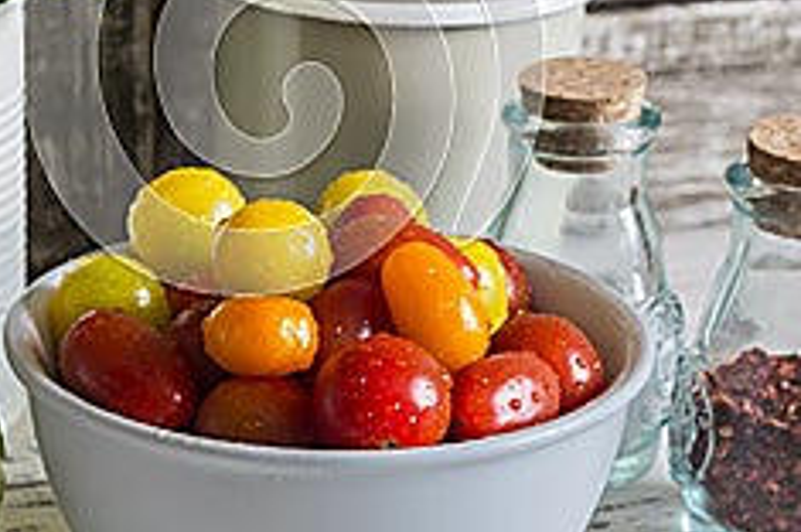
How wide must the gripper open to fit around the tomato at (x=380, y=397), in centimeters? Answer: 3.1
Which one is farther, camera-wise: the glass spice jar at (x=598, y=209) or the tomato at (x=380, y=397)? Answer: glass spice jar
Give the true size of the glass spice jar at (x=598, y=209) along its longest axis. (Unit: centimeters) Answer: 11.2
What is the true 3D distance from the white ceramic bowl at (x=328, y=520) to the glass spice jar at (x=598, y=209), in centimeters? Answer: 18.8
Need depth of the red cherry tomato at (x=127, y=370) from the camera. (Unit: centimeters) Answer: 96.4
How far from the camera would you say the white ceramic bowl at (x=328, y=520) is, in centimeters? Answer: 93.7
